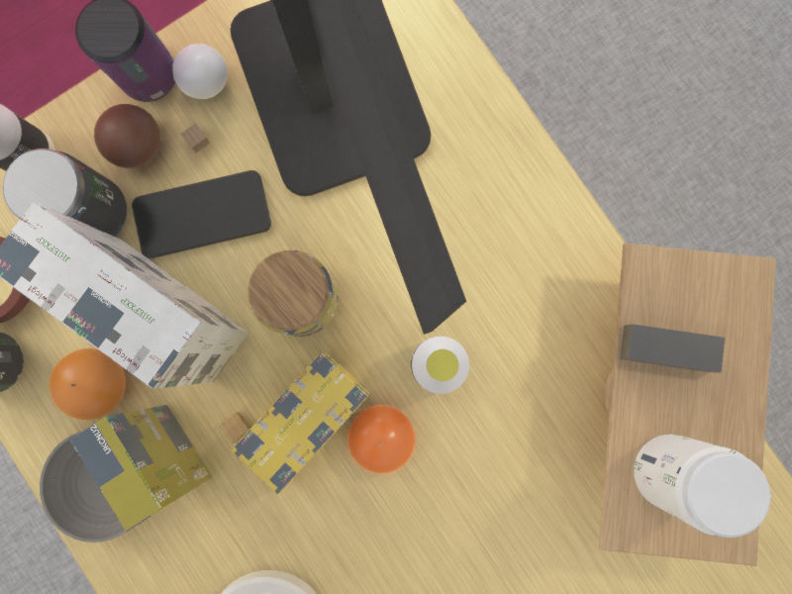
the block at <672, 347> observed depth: 707 millimetres
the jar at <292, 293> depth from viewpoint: 750 millimetres
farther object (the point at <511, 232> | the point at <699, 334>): The point at <511, 232>
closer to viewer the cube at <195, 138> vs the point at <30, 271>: The point at <30, 271>
